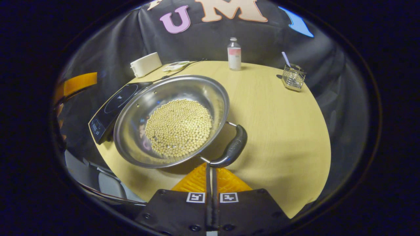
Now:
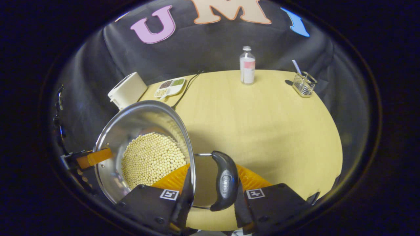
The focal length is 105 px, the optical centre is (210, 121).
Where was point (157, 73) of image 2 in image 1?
[174, 57]
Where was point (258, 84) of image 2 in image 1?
[245, 72]
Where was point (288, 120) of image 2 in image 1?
[251, 97]
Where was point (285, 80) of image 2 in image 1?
[277, 75]
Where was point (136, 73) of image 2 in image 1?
[156, 53]
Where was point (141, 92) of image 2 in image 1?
[155, 67]
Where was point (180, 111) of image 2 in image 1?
hidden
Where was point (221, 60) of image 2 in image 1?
[223, 52]
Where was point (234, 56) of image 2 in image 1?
hidden
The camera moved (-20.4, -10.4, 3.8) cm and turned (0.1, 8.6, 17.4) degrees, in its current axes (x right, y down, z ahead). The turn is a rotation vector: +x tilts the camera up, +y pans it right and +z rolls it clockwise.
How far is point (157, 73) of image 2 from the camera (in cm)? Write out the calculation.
Same point in image 1: (174, 57)
Lens distortion: too large to triangulate
Depth by eye: about 53.1 cm
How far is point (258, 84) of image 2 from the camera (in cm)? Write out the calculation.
Same point in image 1: (245, 72)
Lens distortion: too large to triangulate
Depth by eye: about 40.0 cm
